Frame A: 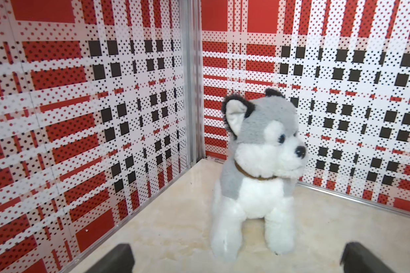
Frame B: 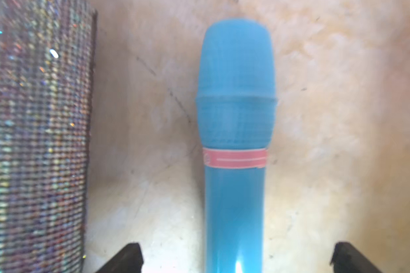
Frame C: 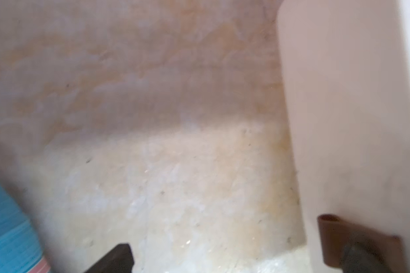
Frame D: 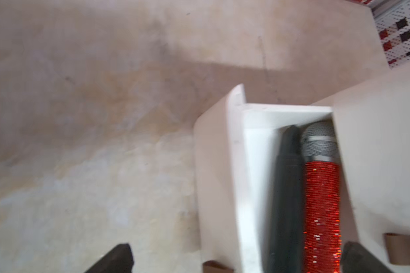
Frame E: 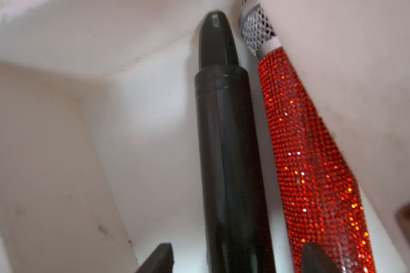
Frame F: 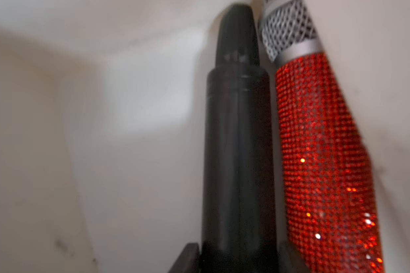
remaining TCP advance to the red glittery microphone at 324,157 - 1.2cm.
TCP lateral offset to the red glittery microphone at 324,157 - Right by 3.5cm.
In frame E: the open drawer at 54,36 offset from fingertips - Left by 7.9cm / up by 7.8cm / forward by 4.0cm.
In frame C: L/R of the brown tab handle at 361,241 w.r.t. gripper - Right.
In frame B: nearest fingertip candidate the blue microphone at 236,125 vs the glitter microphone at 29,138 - The blue microphone.
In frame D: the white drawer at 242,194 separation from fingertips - 6.2cm.
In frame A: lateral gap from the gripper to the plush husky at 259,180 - Right by 3.2cm.
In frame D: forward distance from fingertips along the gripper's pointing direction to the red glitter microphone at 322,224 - 10.0cm.
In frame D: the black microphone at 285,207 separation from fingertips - 14.2cm.
